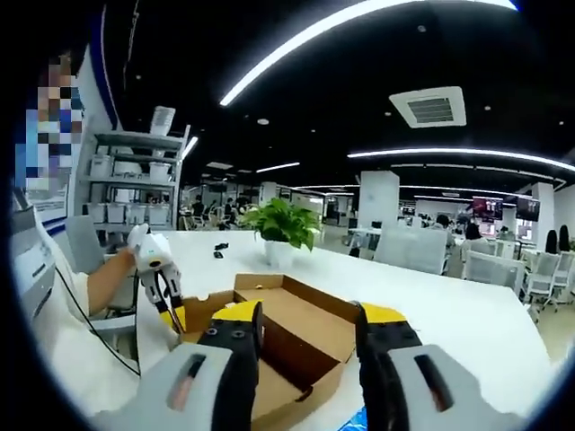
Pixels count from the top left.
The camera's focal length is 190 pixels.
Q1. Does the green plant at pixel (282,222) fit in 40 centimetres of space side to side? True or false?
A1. True

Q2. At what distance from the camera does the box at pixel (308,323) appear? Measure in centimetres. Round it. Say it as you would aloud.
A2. Thirty-one centimetres

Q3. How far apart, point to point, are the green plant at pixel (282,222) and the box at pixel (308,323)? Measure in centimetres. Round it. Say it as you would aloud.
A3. Fifty-nine centimetres

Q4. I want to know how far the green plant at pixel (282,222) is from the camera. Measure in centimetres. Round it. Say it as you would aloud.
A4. Eighty-six centimetres

